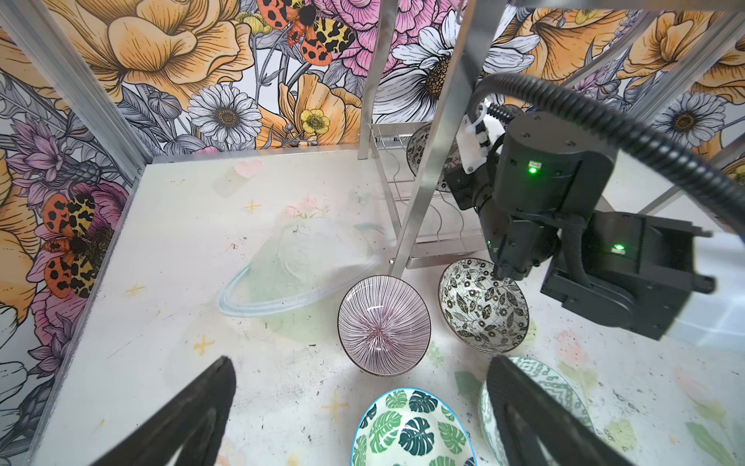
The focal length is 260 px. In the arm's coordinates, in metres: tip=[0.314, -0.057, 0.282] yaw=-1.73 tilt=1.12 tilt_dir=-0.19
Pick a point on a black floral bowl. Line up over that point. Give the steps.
Black floral bowl: at (482, 301)
Going straight down, the gripper lands at: (348, 419)
Offset right in the image ≈ 0.196 m
Offset up in the image ≈ 0.131 m
Image right, in the arm's axes = (cos(yaw), sin(yaw)) = (cos(-1.73), sin(-1.73)) = (-0.159, -0.987)
Image up, in the arm's axes = (-sin(yaw), cos(yaw)) = (0.987, -0.159)
Move = offset right × image right + offset up × image up = 0.196 × (-0.159, -0.987) + 0.131 × (0.987, -0.159) = (0.098, -0.214) m
Goal = tip + move = (0.314, -0.057) + (0.098, -0.214) = (0.412, -0.271) m
Length of the move = √(0.098² + (-0.214)²) = 0.235 m
Already lined up (within 0.02 m)? 0.235 ≥ 0.02, so no
